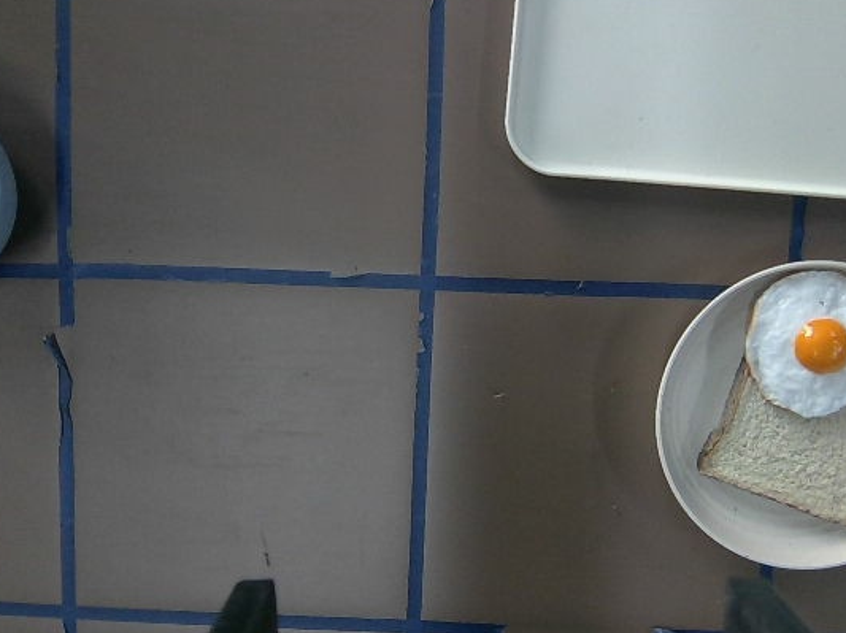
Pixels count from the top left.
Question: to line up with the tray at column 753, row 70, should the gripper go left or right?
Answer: right

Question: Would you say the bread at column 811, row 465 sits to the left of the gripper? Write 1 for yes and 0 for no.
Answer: 0

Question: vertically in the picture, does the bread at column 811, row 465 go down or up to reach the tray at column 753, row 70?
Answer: up

